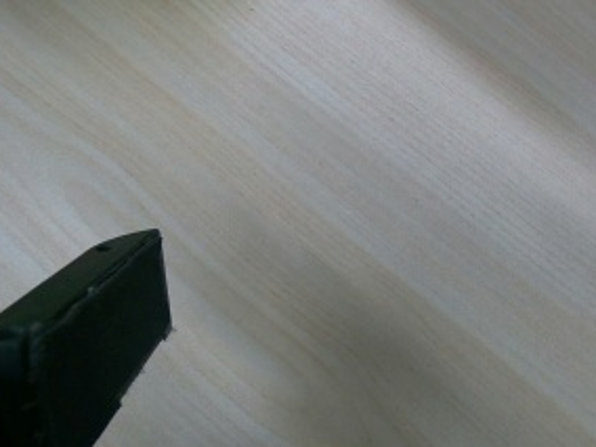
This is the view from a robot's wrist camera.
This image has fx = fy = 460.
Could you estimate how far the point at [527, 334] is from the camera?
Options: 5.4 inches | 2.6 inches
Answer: 5.4 inches
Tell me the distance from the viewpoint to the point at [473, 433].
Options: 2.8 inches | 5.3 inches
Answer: 5.3 inches
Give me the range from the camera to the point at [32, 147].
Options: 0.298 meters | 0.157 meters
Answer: 0.157 meters
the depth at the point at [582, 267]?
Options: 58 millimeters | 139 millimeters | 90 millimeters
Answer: 139 millimeters
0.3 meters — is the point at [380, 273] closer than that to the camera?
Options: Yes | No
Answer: Yes
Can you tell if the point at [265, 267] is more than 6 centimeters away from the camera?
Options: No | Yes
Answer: Yes
